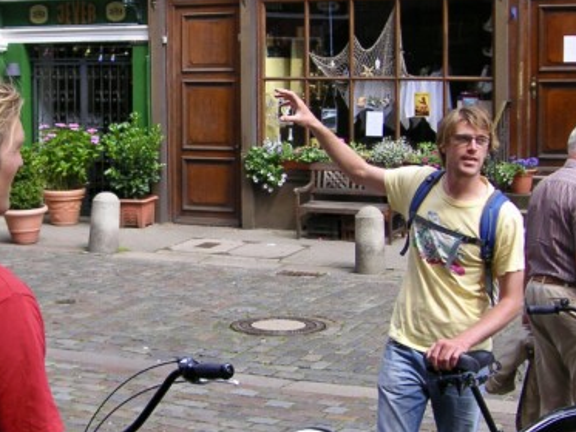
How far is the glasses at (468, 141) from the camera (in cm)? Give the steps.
Edges: (450, 138), (490, 143)
Actual size ≈ 14.5 cm
Size in pixels = √((490 − 450)² + (143 − 138)²) = 40 px
Focal length ≈ 1200 px
Depth = focal length × actual size ÷ size in pixels = 1200 × 14.5 ÷ 40 = 435.0 cm
